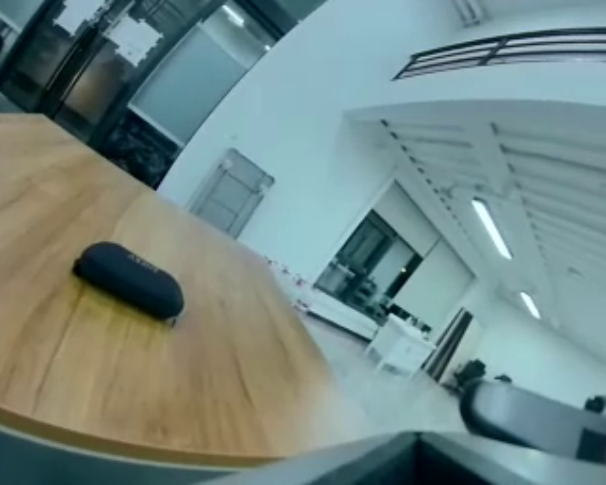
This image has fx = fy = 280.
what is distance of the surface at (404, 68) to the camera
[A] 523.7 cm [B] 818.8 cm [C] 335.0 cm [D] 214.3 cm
C

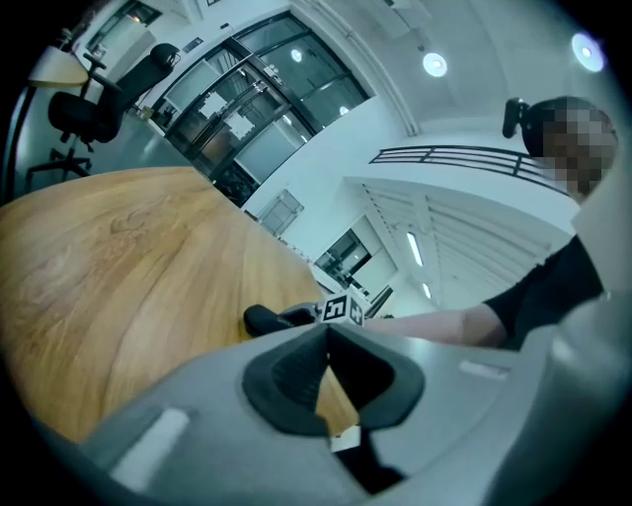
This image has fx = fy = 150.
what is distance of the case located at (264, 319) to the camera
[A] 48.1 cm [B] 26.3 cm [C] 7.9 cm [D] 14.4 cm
B

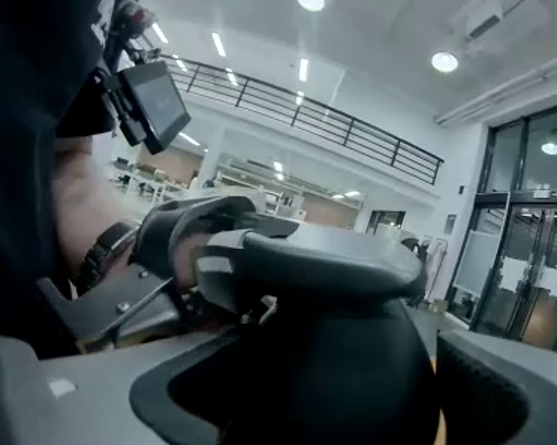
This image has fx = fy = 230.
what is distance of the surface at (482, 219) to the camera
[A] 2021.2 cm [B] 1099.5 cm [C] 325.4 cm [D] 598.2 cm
C

